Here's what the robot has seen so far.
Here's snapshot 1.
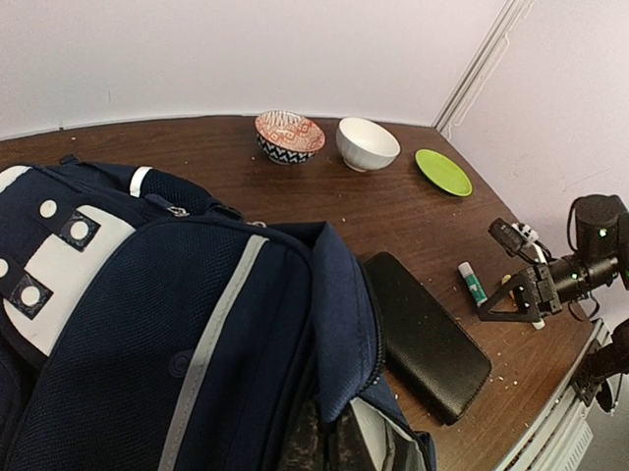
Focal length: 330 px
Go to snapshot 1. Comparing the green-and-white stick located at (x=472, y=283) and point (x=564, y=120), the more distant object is point (x=564, y=120).
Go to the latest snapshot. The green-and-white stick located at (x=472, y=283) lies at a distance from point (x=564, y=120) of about 533 millimeters.
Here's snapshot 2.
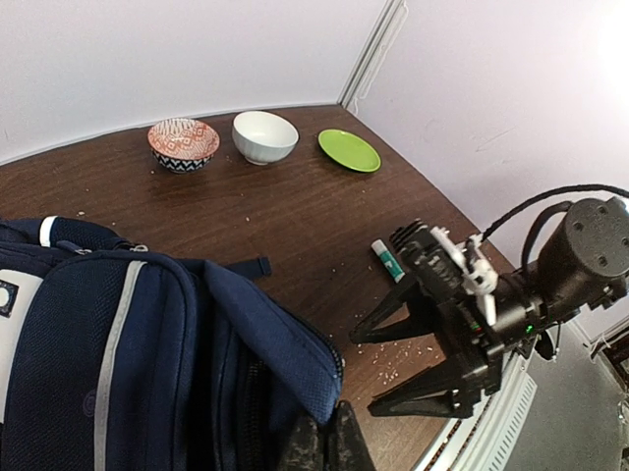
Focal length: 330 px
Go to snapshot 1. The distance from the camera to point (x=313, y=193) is 516 millimeters.
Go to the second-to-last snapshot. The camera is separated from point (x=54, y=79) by 363 millimeters.
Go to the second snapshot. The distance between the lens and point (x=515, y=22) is 558 millimeters.
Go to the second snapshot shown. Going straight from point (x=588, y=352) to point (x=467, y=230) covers 472 millimeters.
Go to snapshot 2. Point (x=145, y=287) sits 151 millimeters from the camera.
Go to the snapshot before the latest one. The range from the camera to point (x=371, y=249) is 482 millimeters.
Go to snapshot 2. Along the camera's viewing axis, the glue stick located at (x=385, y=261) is 534 millimeters out.
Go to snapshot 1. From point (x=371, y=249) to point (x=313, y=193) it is 128 millimeters.
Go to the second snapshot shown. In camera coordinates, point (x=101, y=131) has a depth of 498 millimeters.
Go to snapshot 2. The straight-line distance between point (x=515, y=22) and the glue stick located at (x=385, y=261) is 647 millimeters.
